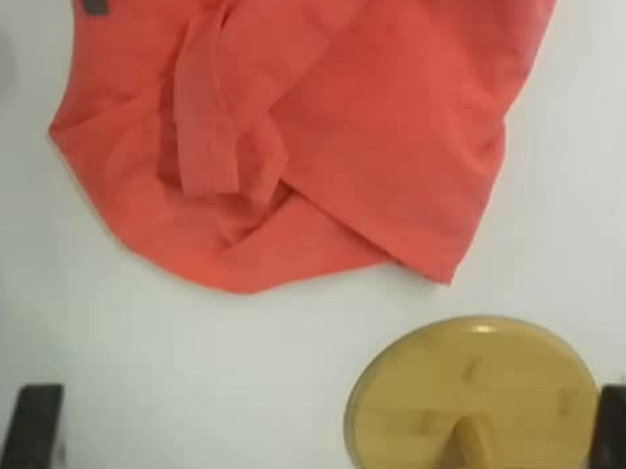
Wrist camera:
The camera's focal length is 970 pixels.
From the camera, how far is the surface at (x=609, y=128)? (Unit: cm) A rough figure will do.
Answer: approx. 61cm
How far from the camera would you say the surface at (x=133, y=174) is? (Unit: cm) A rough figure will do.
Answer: approx. 59cm
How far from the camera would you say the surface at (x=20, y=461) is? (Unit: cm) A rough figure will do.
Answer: approx. 12cm
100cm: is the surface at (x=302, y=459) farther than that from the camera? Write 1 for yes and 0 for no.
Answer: 0
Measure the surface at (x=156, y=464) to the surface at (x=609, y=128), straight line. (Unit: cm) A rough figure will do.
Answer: approx. 38cm
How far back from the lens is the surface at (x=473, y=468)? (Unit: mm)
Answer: approx. 663mm
